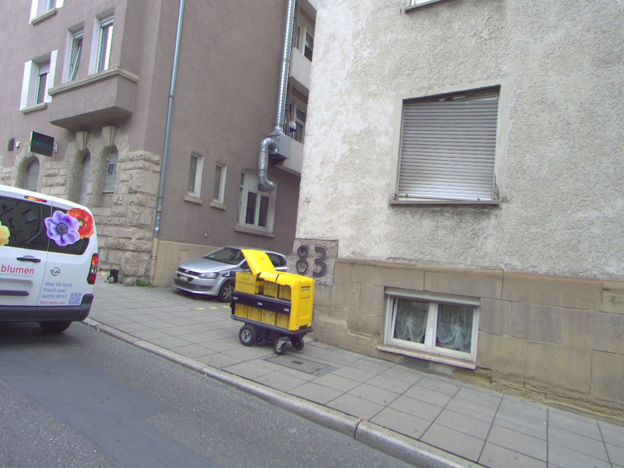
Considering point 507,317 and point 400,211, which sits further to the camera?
point 400,211

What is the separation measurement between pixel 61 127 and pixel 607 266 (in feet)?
46.5

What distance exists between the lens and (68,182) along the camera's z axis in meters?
12.1

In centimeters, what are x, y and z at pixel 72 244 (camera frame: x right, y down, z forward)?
(-308, 13, 497)

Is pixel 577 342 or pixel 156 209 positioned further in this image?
pixel 156 209

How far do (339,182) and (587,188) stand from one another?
3619 mm

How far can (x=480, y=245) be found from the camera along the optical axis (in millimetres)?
5539

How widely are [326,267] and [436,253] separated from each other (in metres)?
1.88

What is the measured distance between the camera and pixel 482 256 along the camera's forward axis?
18.1ft

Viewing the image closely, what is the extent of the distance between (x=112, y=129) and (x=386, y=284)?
9003mm

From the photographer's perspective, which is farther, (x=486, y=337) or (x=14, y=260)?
(x=486, y=337)

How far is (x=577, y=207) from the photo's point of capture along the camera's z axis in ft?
16.3

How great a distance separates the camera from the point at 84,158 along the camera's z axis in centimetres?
1228

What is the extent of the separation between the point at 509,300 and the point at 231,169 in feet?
31.8

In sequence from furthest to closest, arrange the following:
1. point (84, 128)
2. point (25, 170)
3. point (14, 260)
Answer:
point (25, 170), point (84, 128), point (14, 260)

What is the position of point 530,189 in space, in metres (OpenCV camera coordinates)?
(3.00, -0.59, 5.29)

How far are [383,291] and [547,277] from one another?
2.28 meters

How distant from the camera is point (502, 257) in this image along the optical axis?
5365mm

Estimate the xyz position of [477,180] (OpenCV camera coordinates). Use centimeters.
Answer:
(248, -76, 574)

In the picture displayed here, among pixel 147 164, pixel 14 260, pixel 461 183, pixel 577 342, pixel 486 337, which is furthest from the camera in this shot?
pixel 147 164

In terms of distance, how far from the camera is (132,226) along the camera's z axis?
999 cm

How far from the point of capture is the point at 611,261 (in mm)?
4730

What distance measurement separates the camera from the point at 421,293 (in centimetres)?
593
